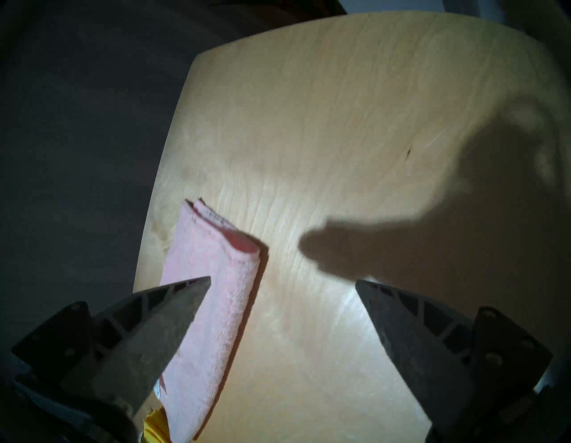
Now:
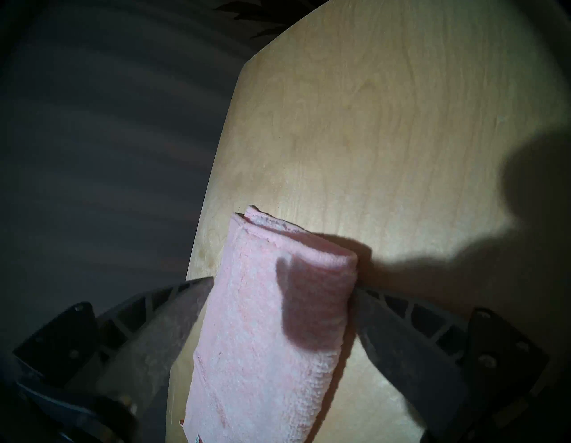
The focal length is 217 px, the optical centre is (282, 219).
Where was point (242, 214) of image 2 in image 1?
[191, 204]
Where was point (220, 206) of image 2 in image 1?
[172, 188]
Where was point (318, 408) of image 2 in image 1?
[236, 335]
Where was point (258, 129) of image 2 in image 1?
[205, 130]
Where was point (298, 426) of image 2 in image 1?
[225, 347]
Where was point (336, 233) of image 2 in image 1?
[250, 231]
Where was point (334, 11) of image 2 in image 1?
[274, 41]
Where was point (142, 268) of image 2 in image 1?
[91, 232]
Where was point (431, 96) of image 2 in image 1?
[311, 157]
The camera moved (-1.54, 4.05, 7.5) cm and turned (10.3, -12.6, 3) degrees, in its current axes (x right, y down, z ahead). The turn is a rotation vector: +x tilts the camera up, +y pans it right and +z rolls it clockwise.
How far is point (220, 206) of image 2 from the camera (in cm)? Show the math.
Same point in image 1: (172, 188)
Lens distortion: small
Corrected for the turn = (172, 188) rotated by (-10.3, 12.6, -3) degrees = (227, 232)
Parallax in y = 232 - 206 = 26 px
Pixels from centre = 232 - 219 = 13 px
Depth = (focal length * move down - pixels from centre * move ahead) / parallax = (217 * 4.05 - 13 * 7.5) / 26 = (878.85 - 97.5) / 26 = 781.35 / 26 = 30.1 cm
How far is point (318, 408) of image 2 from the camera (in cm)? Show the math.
Same point in image 1: (236, 335)
Lens distortion: too large to triangulate
Depth ~ 10.9 cm
